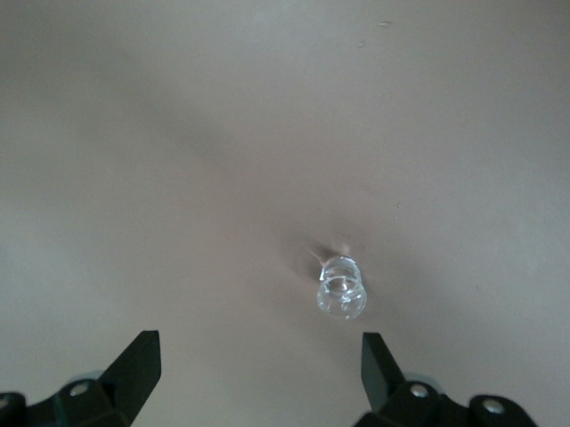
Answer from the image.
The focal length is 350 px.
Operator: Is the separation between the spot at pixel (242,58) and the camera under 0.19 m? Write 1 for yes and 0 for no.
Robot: 0
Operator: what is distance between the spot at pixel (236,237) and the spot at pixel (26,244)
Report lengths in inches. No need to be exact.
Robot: Best guess: 11 in.
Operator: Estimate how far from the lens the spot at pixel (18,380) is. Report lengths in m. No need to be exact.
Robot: It's roughly 0.52 m from the lens.
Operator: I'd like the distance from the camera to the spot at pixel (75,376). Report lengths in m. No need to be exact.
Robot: The camera is 0.50 m from the spot at pixel (75,376).
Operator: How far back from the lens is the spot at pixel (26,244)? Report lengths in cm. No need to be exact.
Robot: It's about 45 cm away.
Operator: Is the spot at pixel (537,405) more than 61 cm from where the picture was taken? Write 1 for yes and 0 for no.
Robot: 0
